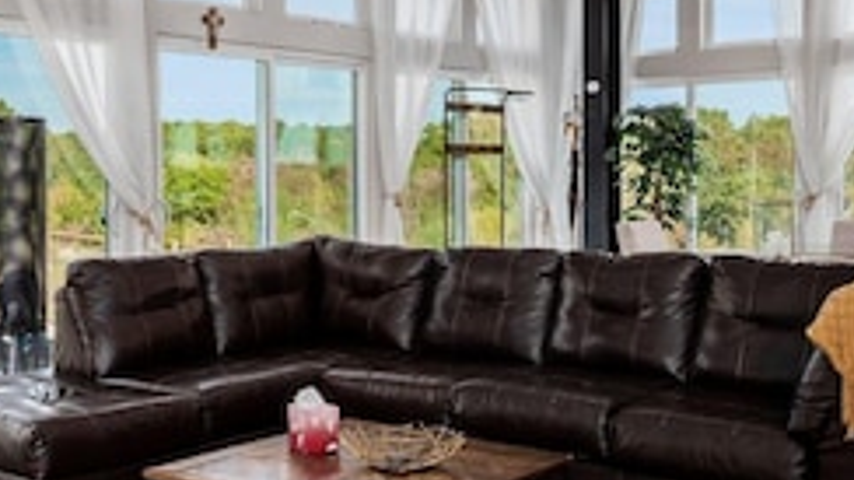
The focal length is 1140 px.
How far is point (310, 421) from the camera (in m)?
3.447
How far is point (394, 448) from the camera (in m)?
3.314
